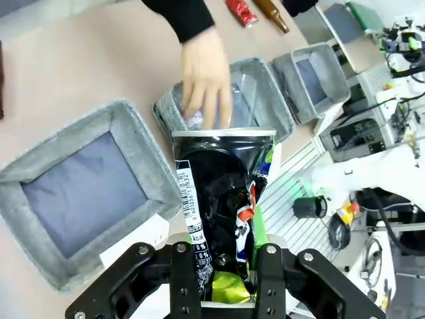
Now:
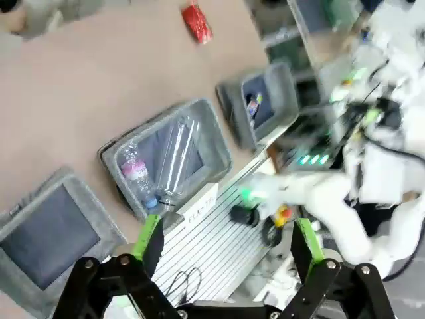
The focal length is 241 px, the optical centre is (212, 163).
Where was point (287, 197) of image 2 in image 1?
[353, 181]
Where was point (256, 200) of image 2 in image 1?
[321, 190]
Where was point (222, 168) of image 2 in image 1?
[283, 133]
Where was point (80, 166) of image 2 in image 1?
hidden
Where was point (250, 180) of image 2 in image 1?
[312, 170]
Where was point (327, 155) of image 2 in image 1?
hidden
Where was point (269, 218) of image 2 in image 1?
[337, 214]
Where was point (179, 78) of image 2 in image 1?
[230, 51]
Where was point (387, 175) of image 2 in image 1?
out of view
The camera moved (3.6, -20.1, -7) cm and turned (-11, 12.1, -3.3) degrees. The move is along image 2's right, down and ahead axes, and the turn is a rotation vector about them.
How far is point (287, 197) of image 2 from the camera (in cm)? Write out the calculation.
In image 1: (353, 181)
Lens distortion: too large to triangulate
Estimated depth ≈ 91.8 cm
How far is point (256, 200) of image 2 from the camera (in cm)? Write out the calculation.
In image 1: (321, 190)
Lens distortion: too large to triangulate
Estimated depth ≈ 100.4 cm
